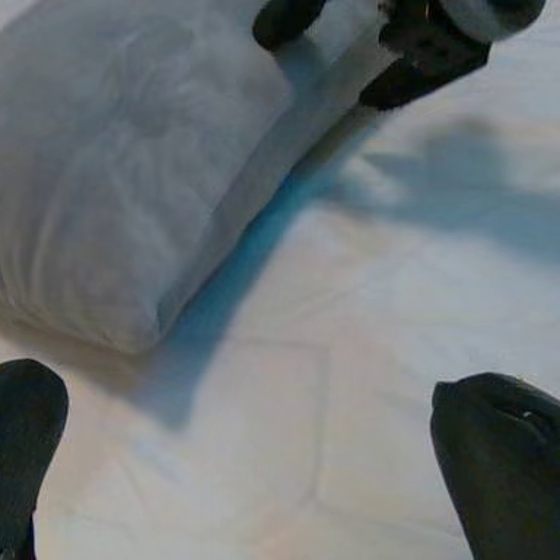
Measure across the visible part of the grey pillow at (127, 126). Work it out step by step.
True size ≈ 17.3 cm
Edges: (7, 27), (246, 224)
Size in the image = √((246 - 7)² + (224 - 27)²) = 310 px
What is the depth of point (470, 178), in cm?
35.5
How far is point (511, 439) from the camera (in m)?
0.08
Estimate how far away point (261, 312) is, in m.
0.33
